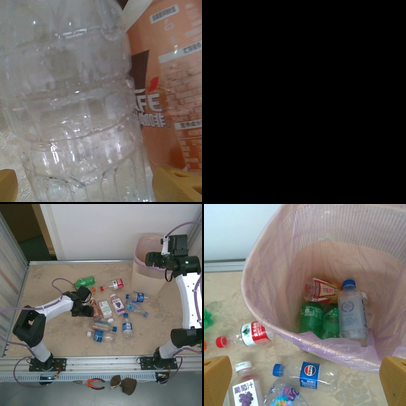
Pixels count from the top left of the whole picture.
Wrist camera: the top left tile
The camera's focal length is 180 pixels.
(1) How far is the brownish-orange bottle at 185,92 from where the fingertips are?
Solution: 0.063 m
